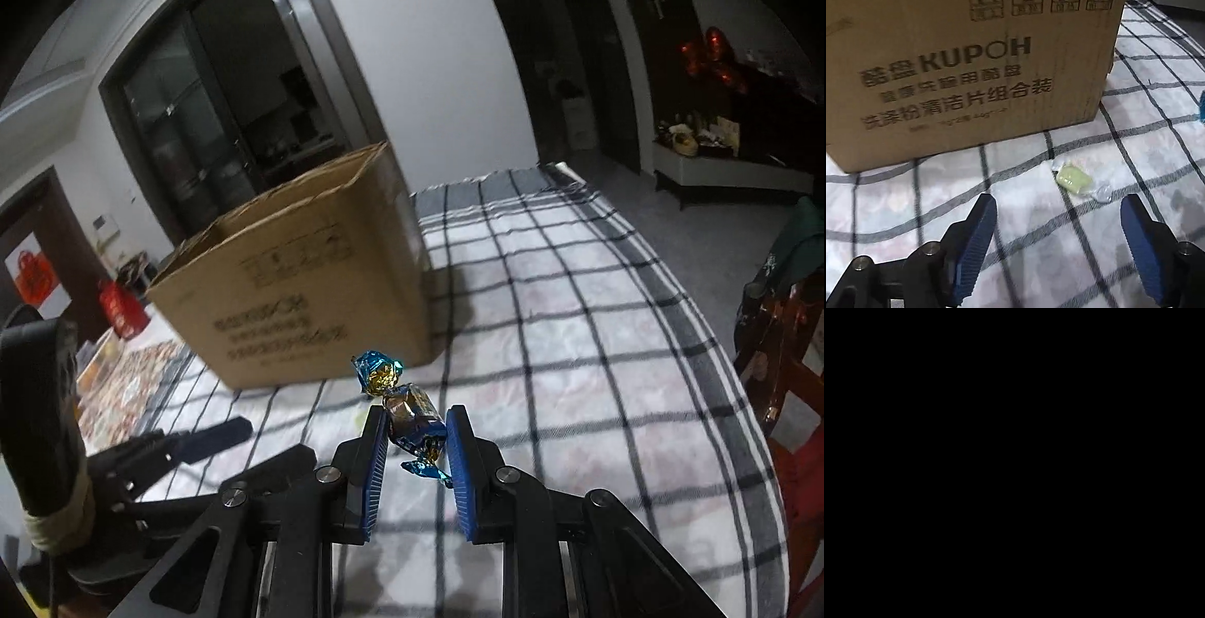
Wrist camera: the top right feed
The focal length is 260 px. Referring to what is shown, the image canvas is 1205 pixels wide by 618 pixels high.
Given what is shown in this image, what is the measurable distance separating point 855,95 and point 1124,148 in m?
0.205

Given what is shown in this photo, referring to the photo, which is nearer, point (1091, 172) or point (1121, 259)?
point (1121, 259)

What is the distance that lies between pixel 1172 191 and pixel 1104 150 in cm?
6.7

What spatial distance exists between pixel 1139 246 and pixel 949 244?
71 mm

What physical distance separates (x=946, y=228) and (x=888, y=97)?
0.310 feet

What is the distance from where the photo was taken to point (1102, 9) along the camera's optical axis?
0.126 meters

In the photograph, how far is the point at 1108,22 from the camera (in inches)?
5.30

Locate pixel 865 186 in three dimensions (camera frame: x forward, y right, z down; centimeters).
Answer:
(19.2, -12.9, 2.9)

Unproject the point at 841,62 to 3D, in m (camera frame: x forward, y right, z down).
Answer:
(0.114, -0.100, -0.047)

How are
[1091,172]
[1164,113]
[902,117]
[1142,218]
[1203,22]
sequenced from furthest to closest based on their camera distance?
1. [1203,22]
2. [1164,113]
3. [1091,172]
4. [902,117]
5. [1142,218]

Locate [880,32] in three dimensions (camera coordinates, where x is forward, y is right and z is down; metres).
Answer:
(0.109, -0.072, -0.059)

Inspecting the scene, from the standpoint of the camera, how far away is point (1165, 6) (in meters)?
1.801

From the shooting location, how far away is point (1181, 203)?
0.169m

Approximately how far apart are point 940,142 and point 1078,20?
13.0cm

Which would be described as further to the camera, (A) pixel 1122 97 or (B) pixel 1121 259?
(A) pixel 1122 97

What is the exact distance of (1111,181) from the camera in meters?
0.186

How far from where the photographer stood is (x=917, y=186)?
192 millimetres

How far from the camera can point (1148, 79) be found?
0.253 m

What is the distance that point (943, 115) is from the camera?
169mm

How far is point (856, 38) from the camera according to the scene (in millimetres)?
107

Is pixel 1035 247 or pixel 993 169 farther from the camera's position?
pixel 993 169

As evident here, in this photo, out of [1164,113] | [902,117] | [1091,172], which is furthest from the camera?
[1164,113]

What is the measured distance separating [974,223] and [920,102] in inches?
3.61
